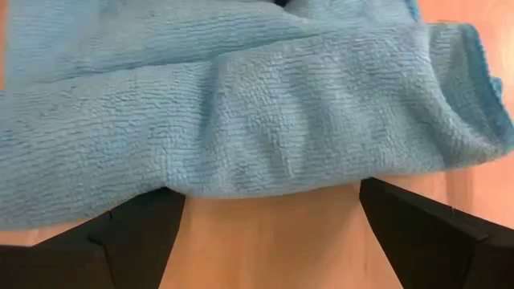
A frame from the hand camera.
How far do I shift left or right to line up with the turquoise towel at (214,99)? Should be 2.6 cm to the left.
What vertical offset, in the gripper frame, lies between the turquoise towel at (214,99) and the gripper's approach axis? Go 3.8 cm up.
